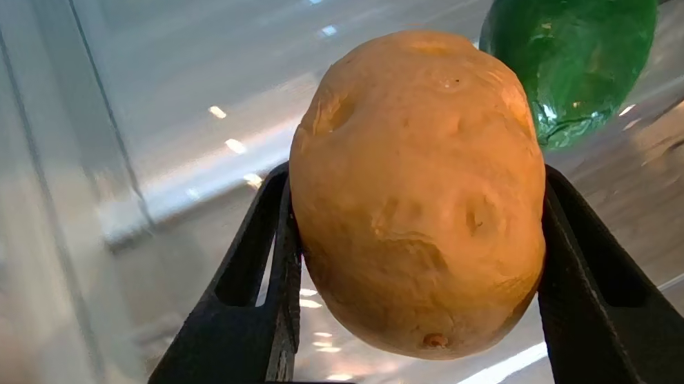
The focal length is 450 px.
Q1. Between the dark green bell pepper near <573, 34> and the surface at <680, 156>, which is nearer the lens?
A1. dark green bell pepper near <573, 34>

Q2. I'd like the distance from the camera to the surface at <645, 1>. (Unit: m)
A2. 0.176

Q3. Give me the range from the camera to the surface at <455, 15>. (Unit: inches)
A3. 10.4

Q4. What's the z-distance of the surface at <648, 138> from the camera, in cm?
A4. 27.9

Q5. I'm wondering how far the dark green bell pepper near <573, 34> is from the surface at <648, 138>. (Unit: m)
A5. 0.151

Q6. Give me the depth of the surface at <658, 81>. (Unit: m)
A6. 0.282

